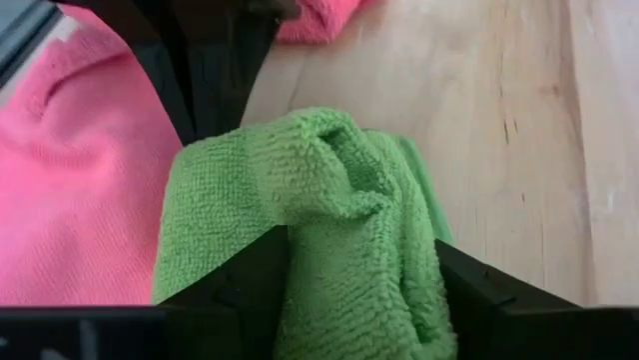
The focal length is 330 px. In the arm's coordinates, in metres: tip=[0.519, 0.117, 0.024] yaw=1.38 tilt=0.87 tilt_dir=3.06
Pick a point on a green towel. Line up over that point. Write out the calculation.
Green towel: pixel (339, 230)
Spot straight below the gripper: (347, 237)
Error right in the picture ≈ -0.001 m
Error up in the picture ≈ -0.005 m, after correcting for the viewing angle (in raw pixels, the point is above the landing spot)
Picture right, in the arm's axes = (cos(yaw), sin(yaw)) = (cos(1.38), sin(1.38)) = (0.190, 0.982)
Picture up, in the arm's axes = (-sin(yaw), cos(yaw)) = (-0.982, 0.190)
Move = error right * picture right + error up * picture up = -0.001 * (0.190, 0.982) + (-0.005) * (-0.982, 0.190) = (0.005, -0.002) m
Goal = tip + move = (0.519, 0.117) + (0.005, -0.002) = (0.524, 0.115) m
Length of the move = sqrt(0.005^2 + (-0.002)^2) = 0.005 m
Lined up before moving (within 0.02 m)? 0.005 < 0.02, so yes
